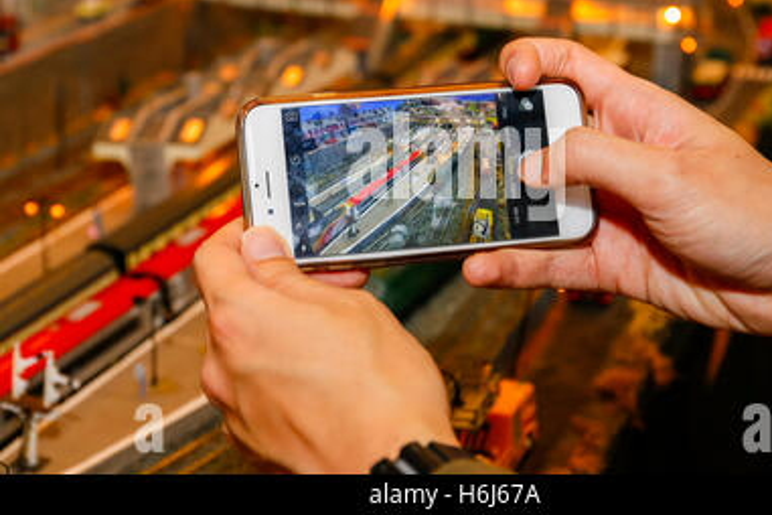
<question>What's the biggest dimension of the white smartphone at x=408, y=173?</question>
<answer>approximately 137 mm</answer>
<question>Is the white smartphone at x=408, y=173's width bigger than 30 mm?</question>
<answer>yes</answer>
